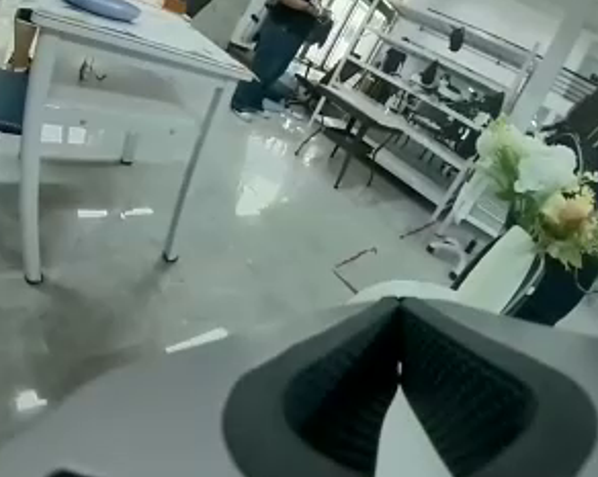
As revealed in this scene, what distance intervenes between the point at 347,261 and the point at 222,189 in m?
0.81

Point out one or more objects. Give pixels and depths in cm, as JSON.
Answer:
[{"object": "flower vase", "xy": [556, 203], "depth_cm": 32.2}]

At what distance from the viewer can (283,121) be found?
3.28 metres

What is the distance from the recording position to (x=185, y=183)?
1.06 metres

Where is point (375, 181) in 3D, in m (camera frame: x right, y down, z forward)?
(0.741, -0.547, 2.950)

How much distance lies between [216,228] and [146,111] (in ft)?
2.46

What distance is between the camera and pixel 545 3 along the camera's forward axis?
1849 mm

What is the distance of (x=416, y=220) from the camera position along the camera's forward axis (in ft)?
8.48

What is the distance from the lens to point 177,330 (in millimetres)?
1049

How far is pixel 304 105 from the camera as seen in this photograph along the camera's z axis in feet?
13.15

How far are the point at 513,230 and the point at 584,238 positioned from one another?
4.08 inches

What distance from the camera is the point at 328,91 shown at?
2.39m

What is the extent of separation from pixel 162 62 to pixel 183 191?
0.47 meters

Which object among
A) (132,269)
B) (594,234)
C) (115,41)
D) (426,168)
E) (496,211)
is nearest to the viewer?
(594,234)

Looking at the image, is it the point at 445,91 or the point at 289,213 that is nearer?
the point at 289,213

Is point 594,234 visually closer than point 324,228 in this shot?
Yes

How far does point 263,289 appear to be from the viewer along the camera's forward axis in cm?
135.2

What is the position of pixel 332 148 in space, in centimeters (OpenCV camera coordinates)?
(34.2, -96.3, 325.7)
